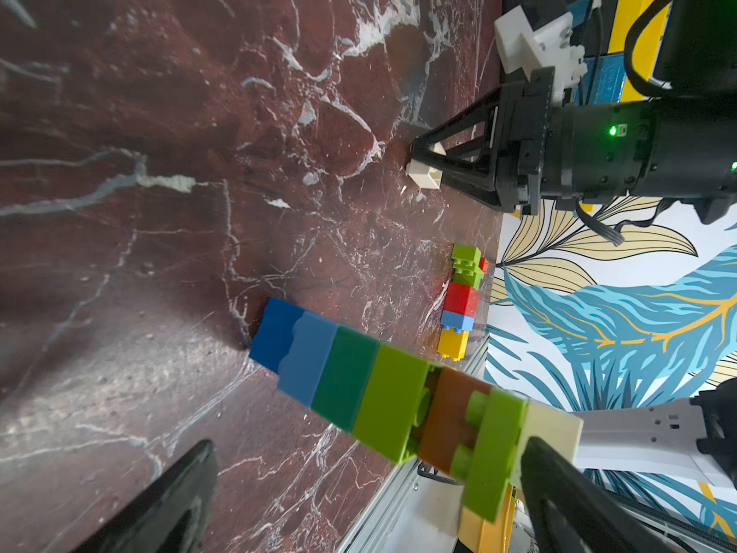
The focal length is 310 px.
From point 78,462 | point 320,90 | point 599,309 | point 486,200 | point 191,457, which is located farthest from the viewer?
point 599,309

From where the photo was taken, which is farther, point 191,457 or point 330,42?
point 330,42

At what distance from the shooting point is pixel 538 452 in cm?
8.7

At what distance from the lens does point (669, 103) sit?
7.16 inches

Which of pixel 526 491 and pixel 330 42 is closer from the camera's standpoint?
pixel 526 491

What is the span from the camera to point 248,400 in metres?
0.171

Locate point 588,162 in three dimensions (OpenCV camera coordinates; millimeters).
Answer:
(142, -69, 199)

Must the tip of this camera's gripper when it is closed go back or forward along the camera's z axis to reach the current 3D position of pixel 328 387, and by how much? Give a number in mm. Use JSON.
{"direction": "forward", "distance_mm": 22}

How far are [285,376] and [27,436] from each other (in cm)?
8.0

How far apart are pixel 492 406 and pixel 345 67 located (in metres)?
0.191

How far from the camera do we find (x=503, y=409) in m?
0.091

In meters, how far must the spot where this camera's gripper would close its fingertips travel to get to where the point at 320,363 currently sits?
0.037

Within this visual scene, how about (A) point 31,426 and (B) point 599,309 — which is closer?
(A) point 31,426

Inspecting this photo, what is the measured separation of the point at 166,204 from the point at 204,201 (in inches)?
0.60

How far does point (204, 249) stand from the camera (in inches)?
5.32

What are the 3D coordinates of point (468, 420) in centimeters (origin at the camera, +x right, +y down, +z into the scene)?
(3.1, 4.2, 9.7)

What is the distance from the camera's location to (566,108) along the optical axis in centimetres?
20.9

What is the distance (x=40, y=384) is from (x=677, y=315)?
852 millimetres

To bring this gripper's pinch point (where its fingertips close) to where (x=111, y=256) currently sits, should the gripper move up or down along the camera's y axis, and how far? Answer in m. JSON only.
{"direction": "up", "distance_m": 0.057}

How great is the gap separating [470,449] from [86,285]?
0.442 feet

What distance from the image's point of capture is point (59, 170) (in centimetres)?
9.4

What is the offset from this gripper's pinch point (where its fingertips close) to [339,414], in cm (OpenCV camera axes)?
(-1.1, -0.3, 1.8)

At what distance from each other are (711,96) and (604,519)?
0.220 meters

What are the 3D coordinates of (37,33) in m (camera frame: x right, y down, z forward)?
(-0.092, -0.063, 0.085)

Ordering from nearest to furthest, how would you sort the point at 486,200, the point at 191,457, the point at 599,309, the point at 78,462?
1. the point at 191,457
2. the point at 78,462
3. the point at 486,200
4. the point at 599,309

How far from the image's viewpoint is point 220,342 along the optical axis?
15.0 cm

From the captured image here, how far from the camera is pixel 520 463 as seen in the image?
0.096 meters
